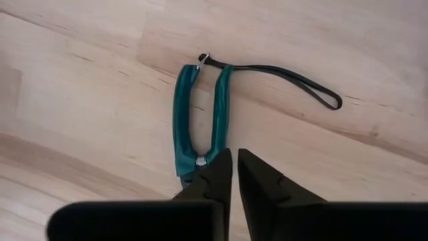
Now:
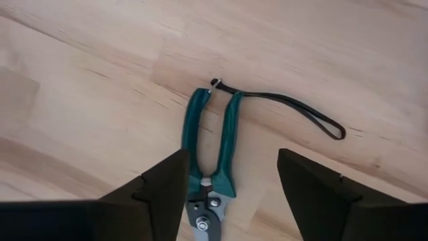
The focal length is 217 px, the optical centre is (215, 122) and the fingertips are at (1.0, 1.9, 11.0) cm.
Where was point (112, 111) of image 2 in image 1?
[99, 96]
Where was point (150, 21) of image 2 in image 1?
out of view
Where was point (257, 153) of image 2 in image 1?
[252, 129]
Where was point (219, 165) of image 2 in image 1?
[212, 145]
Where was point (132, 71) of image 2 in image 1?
[117, 53]
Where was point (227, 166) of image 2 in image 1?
[221, 144]
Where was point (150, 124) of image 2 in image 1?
[139, 106]
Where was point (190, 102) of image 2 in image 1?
[179, 80]
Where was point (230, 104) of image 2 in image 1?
[219, 80]
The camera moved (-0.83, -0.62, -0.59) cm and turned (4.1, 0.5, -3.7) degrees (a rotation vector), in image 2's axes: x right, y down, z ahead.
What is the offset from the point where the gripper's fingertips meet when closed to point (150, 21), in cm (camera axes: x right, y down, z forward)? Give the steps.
Same point in image 1: out of view, so can't triangulate
Depth by eye: about 19.5 cm
Right of the camera = (x - centre x) * depth / focal length = (150 - 215) * 19.5 / 217 = -5.8 cm
Down from the camera = (y - centre y) * depth / focal length = (21 - 122) * 19.5 / 217 = -9.1 cm
From the fingertips = (right, down, depth) - fingertips = (-5.8, -9.1, 19.5) - (1.0, 1.9, 11.0) = (-6.8, -11.0, 8.5) cm
Between the fingers? no
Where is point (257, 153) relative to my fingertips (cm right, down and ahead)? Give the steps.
Same point in image 1: (252, 129)
Lens distortion: small
With the camera's turn undone = (252, 129) rotated by (-4.1, -0.5, 3.7) degrees = (249, 147)
Shift in x = 249 - 257 = -8 px, too small to triangulate
Depth by eye: about 19.3 cm
Right of the camera = (x - centre x) * depth / focal length = (257 - 215) * 19.3 / 217 = 3.7 cm
Down from the camera = (y - centre y) * depth / focal length = (153 - 122) * 19.3 / 217 = 2.8 cm
From the fingertips = (right, down, depth) - fingertips = (3.7, 2.8, 19.3) - (1.0, 1.9, 11.0) = (2.7, 0.9, 8.3) cm
Between the fingers? no
